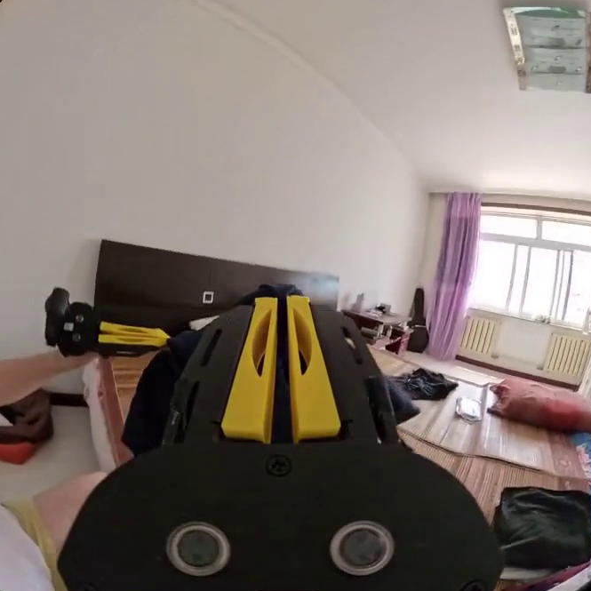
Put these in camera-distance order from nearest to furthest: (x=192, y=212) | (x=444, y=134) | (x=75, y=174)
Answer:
(x=75, y=174) → (x=192, y=212) → (x=444, y=134)

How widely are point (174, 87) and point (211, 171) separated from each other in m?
0.833

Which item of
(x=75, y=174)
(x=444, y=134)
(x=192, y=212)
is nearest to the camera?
(x=75, y=174)

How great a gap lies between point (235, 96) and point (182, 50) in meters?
0.676

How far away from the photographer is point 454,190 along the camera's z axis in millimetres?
4417

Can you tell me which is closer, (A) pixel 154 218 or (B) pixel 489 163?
(A) pixel 154 218

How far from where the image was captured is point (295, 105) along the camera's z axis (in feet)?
7.411

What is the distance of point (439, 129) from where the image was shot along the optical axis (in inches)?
105.40

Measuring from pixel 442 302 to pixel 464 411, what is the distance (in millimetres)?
3684

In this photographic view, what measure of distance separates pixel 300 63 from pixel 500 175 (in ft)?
12.085

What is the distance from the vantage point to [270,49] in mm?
1852

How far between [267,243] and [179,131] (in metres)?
1.329

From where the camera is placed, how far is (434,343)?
4.584 m

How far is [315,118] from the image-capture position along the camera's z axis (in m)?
2.466

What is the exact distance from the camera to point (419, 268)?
5.001 metres

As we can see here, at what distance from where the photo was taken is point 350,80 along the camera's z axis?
226.8 cm

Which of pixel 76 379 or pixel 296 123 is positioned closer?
pixel 76 379

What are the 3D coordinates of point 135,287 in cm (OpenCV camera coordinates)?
(-123.3, -3.6, 171.5)

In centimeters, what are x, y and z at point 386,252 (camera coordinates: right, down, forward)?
(149.7, -67.7, 396.3)

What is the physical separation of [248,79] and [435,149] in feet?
10.090

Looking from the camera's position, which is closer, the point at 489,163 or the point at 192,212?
the point at 192,212

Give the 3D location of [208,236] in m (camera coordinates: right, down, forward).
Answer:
(-0.759, -0.500, 2.068)

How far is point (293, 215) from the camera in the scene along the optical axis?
102.43 inches
